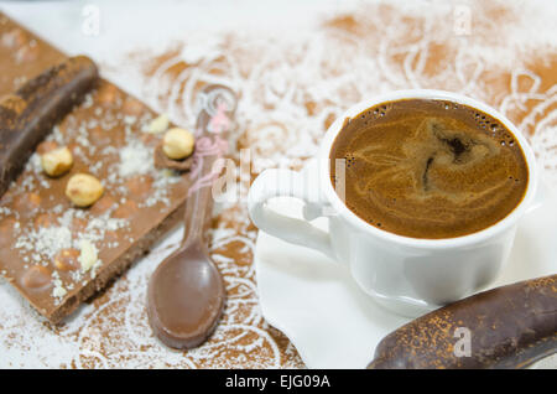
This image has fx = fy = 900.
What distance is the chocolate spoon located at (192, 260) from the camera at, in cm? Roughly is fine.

30 cm

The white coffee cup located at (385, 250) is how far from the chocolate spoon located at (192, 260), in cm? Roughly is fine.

8 cm

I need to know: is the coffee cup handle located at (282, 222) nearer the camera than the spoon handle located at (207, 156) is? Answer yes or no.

yes

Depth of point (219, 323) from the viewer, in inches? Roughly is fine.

12 in

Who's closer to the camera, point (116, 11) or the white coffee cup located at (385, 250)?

the white coffee cup located at (385, 250)

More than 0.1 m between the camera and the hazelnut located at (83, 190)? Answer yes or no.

yes

